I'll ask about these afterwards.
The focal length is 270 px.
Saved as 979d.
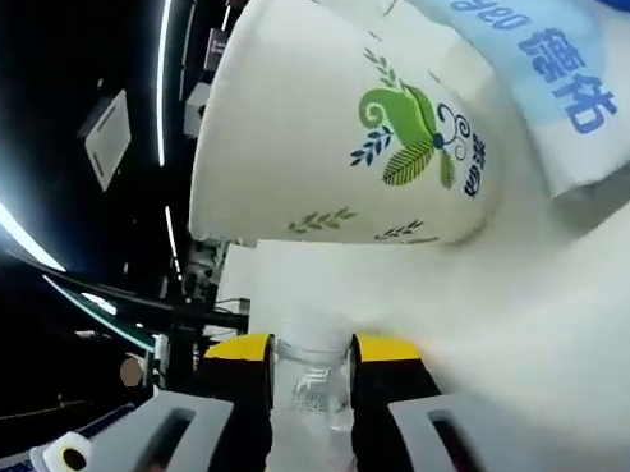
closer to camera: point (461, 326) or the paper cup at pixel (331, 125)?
paper cup at pixel (331, 125)
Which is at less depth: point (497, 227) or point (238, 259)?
point (497, 227)
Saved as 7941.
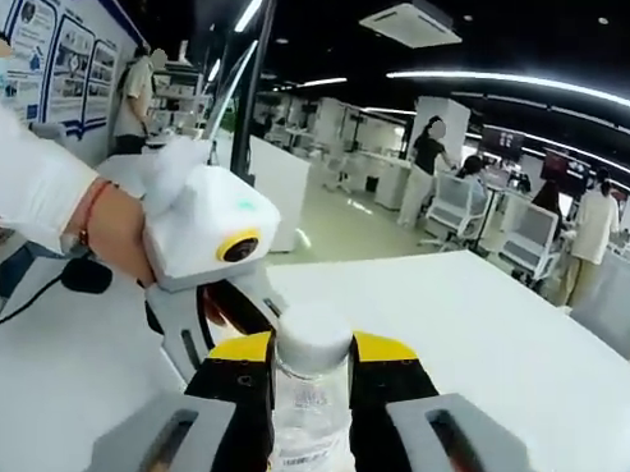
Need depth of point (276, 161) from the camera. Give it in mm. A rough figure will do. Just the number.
1855
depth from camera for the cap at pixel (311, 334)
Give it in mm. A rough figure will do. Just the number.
103
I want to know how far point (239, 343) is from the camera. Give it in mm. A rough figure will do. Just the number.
98
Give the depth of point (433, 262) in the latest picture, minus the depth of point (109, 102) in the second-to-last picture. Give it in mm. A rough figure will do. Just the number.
-1423
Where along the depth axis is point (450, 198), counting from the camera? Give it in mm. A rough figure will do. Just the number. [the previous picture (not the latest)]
62
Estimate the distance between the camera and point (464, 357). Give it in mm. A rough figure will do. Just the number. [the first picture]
70
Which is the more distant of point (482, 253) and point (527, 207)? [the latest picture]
point (482, 253)
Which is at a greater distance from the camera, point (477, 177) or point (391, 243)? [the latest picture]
point (391, 243)
